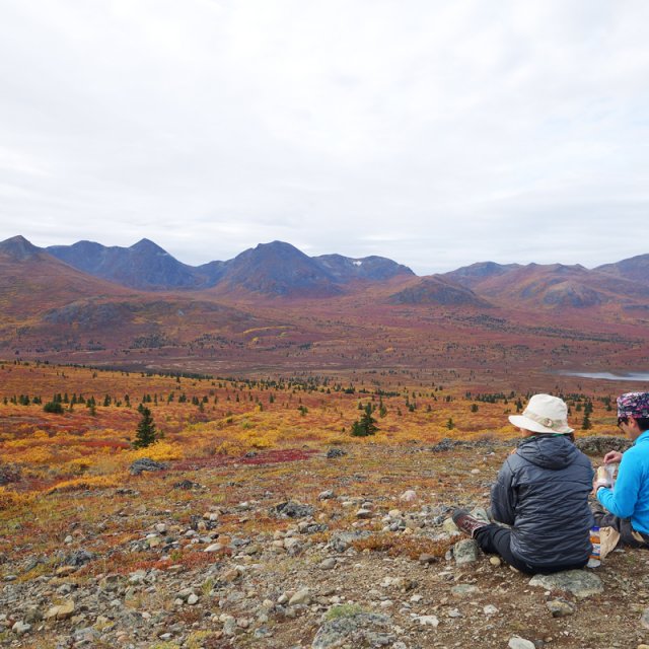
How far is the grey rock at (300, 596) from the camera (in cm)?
598.8
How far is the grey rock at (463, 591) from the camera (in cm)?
559.4
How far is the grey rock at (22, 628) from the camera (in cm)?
631.2
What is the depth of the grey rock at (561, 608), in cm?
475.4
